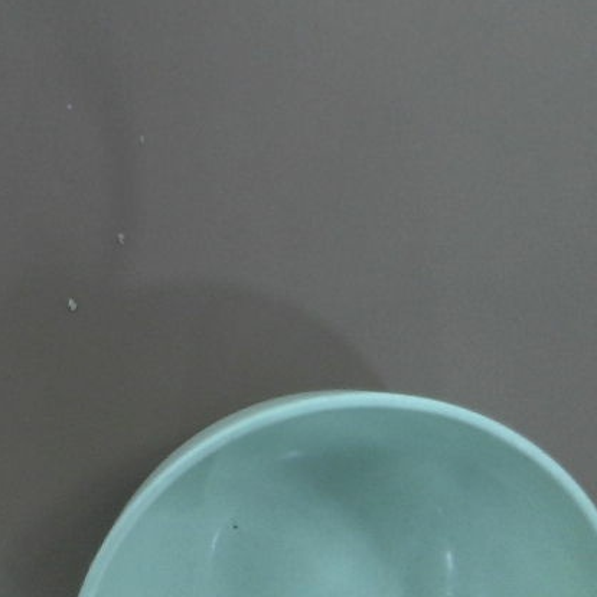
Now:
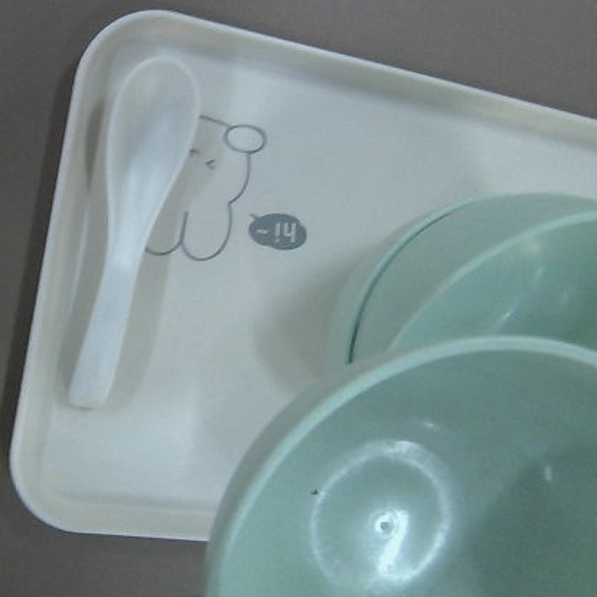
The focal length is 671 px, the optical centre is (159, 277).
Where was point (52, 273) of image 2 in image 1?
out of view
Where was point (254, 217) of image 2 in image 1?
out of view
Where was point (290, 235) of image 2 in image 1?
out of view
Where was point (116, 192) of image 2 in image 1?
out of view
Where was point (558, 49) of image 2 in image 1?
out of view
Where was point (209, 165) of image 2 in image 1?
out of view
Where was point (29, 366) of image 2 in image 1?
out of view
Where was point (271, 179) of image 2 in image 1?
out of view
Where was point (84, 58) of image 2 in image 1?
out of view
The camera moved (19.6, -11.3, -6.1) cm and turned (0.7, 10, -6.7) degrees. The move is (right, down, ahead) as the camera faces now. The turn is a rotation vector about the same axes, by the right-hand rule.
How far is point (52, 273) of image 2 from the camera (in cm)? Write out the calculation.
Match in image 1: out of view, so can't triangulate
Depth ≈ 28.4 cm
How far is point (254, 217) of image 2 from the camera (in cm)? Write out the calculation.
Match in image 1: out of view, so can't triangulate
Depth ≈ 30.6 cm
